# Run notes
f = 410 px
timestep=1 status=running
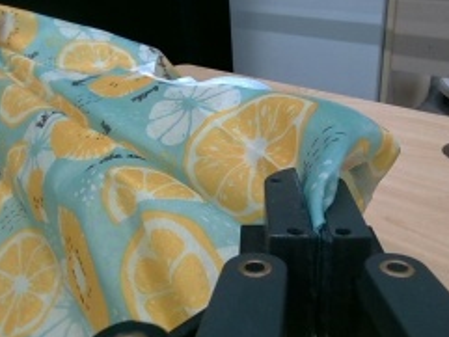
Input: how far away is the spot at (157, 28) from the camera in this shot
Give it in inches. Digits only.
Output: 61.0
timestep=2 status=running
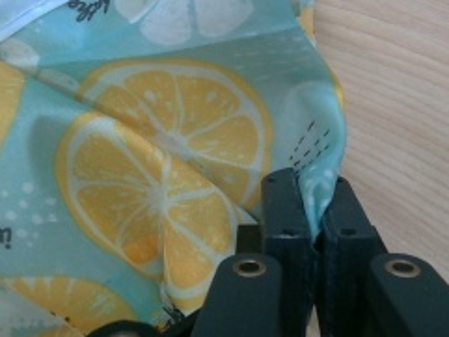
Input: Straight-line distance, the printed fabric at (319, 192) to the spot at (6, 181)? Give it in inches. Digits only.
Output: 4.0
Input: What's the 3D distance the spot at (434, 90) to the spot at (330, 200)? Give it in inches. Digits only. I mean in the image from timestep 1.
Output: 88.1
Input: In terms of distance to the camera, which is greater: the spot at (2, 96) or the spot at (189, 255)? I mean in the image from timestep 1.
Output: spot at (2, 96)
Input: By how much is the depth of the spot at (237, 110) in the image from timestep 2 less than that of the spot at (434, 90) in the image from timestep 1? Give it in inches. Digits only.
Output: 73.3
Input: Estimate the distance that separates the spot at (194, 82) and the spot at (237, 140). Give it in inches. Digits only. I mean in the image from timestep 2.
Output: 1.3
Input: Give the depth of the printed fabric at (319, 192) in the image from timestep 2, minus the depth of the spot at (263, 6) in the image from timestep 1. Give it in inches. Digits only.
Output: -60.7
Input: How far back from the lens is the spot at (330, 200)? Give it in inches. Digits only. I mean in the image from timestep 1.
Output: 3.6
